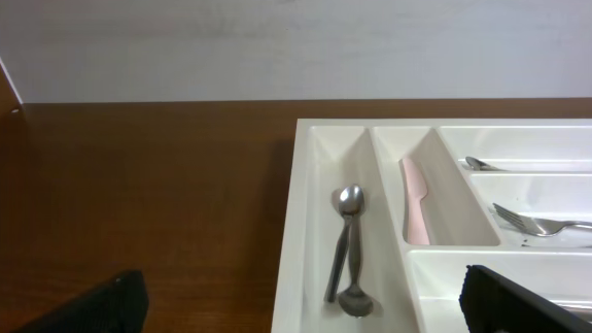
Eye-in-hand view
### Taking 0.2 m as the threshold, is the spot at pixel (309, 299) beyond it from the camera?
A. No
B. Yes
B.

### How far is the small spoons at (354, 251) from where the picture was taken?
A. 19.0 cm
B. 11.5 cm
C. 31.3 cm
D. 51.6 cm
C.

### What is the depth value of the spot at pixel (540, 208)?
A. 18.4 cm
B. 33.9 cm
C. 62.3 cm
B.

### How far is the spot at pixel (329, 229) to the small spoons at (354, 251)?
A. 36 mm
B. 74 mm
A.

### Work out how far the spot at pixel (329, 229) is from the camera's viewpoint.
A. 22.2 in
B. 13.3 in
B.

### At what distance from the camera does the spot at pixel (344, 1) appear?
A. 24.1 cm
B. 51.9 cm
B.

